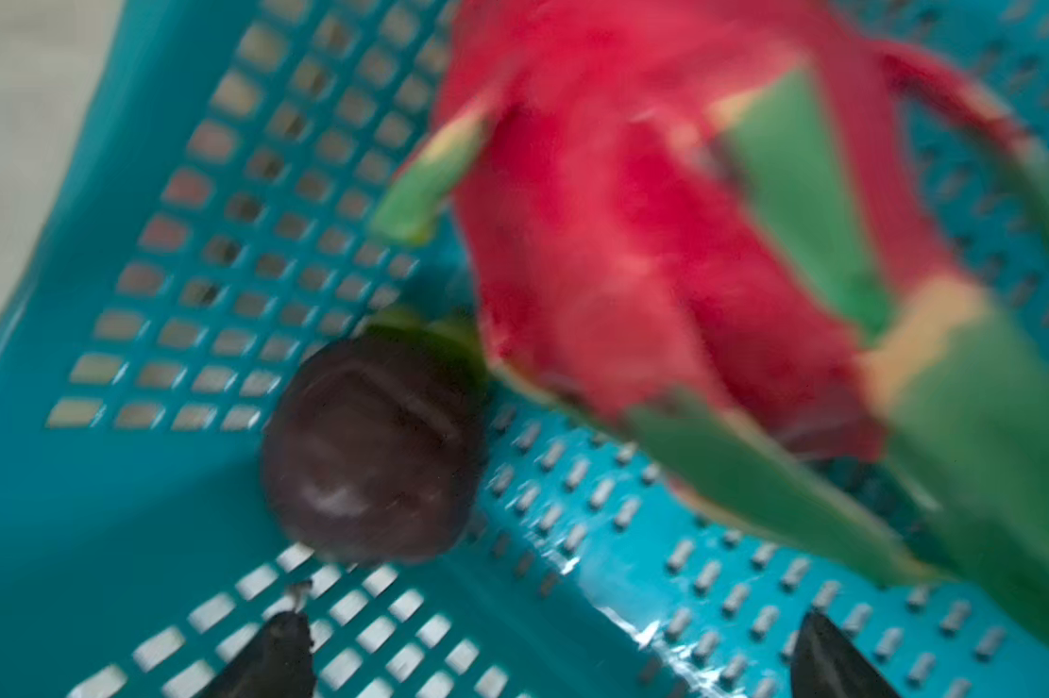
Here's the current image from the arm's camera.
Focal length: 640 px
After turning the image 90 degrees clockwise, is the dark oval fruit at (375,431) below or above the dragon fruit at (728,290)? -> Above.
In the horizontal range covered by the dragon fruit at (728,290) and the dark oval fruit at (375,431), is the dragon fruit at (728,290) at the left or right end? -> Right.
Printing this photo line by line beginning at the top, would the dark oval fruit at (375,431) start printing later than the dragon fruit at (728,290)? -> Yes.
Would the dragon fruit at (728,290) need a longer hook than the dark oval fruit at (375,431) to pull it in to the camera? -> No.
